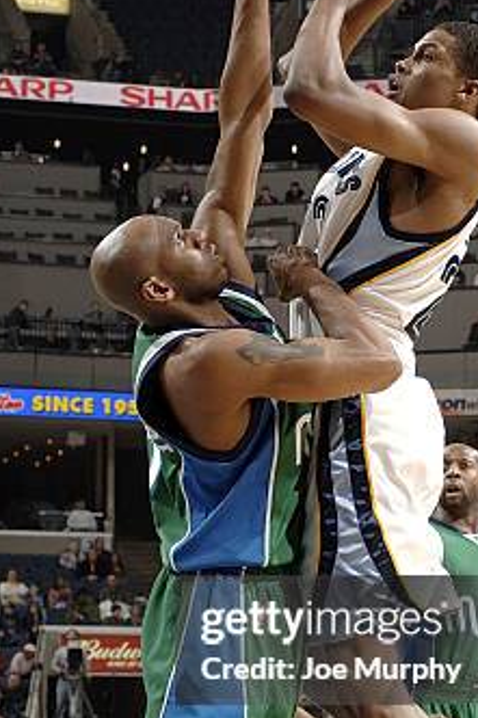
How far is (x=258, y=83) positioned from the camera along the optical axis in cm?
583

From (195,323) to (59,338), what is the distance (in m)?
28.7

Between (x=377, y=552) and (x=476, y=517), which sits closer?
(x=377, y=552)

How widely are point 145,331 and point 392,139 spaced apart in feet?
2.74

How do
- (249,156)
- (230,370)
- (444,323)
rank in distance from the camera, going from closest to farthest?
(230,370), (249,156), (444,323)

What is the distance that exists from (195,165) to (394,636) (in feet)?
111

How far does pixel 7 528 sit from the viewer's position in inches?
1243

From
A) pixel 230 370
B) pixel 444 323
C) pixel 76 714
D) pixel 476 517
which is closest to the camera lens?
pixel 230 370

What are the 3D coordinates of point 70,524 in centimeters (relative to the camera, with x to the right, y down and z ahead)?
(-283, 278, 3151)

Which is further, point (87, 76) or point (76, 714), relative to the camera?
point (87, 76)

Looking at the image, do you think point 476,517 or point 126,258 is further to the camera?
point 476,517

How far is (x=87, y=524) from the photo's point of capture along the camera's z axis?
3149cm

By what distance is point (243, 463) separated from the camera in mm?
4862

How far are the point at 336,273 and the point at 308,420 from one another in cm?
47

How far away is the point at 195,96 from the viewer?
37.3 metres

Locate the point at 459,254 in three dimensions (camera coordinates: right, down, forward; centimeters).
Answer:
(65, -31, 552)

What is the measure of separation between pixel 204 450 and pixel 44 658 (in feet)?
68.8

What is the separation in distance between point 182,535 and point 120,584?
24.9 meters

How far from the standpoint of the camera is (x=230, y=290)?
5127 mm

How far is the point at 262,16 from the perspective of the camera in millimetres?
5759

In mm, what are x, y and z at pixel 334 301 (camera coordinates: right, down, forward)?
(251, -151, 4960)

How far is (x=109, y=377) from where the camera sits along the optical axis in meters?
32.9

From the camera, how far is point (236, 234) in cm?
556
